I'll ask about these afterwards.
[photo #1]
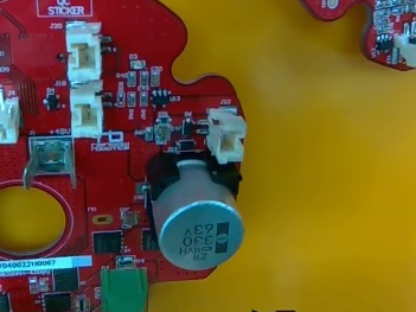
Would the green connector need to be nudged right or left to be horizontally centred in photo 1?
right
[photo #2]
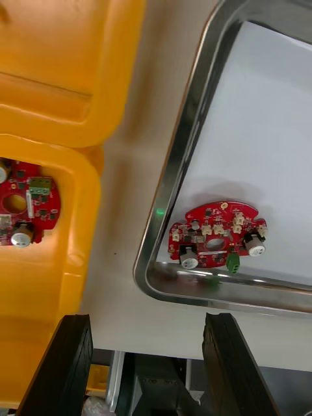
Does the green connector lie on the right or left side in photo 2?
right
